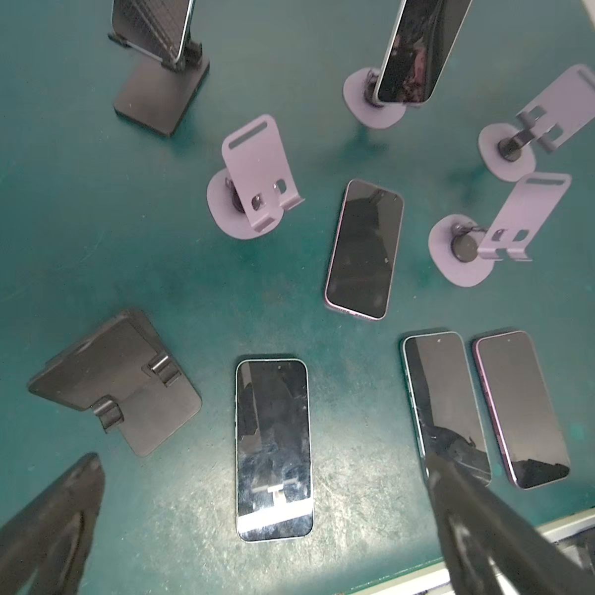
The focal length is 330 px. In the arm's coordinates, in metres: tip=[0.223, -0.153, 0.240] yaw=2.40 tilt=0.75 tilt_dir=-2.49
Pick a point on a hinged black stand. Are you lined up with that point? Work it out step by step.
Hinged black stand: pixel (124, 380)
Going straight down, the gripper lands at: (221, 414)
Error right in the picture: about -0.077 m
Error up in the picture: about 0.029 m
Picture right, in the arm's axes = (cos(yaw), sin(yaw)) = (cos(2.40), sin(2.40)) = (-0.737, 0.675)
Picture up, in the arm's axes = (-sin(yaw), cos(yaw)) = (-0.675, -0.737)
Move = error right * picture right + error up * picture up = -0.077 * (-0.737, 0.675) + 0.029 * (-0.675, -0.737) = (0.037, -0.073) m
Target = tip + move = (0.223, -0.153) + (0.037, -0.073) = (0.260, -0.226) m
Length of the move = sqrt(0.037^2 + (-0.073)^2) = 0.082 m
Lined up (within 0.02 m)? 0.082 >= 0.02, so no
